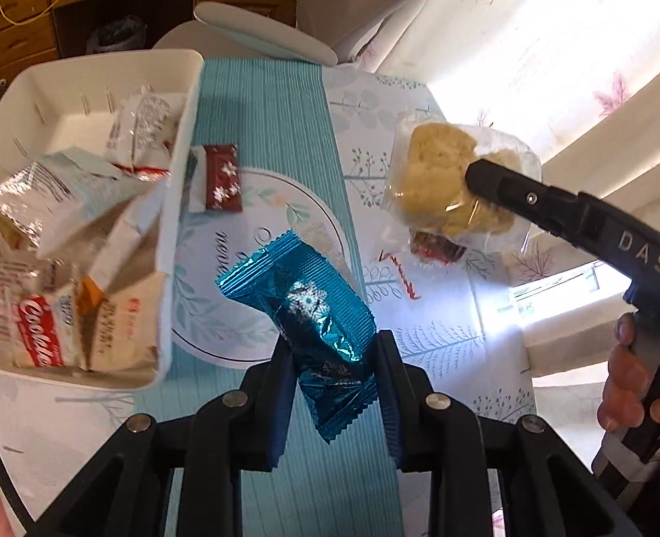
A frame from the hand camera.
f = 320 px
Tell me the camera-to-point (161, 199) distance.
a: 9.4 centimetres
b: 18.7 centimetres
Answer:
b
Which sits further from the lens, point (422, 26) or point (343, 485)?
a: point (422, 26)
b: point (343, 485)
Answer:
a
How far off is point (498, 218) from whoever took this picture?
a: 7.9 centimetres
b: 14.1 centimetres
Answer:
b
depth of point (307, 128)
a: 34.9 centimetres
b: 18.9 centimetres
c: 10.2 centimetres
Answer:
a
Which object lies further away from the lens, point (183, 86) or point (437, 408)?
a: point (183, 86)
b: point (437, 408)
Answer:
a
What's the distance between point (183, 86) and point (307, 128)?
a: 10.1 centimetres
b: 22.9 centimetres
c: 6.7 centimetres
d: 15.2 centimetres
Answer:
d
